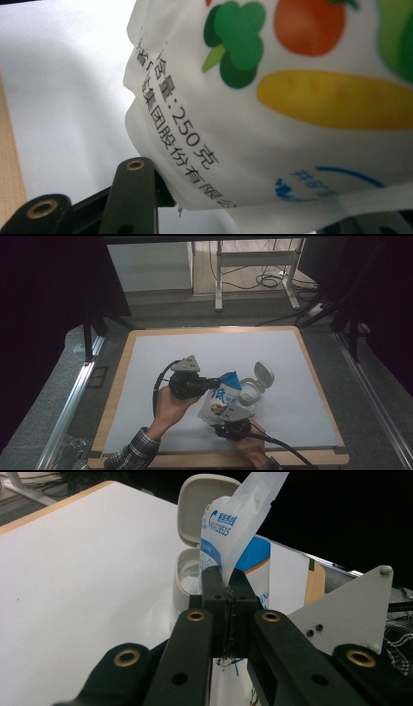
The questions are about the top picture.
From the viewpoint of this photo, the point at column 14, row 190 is 0.121 meters away.
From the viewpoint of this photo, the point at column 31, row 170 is 0.126 meters away.
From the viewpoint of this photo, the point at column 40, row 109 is 0.157 meters away.
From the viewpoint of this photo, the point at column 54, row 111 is 0.158 meters away.
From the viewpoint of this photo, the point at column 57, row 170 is 0.127 meters away.
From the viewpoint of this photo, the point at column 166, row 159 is 0.076 meters away.
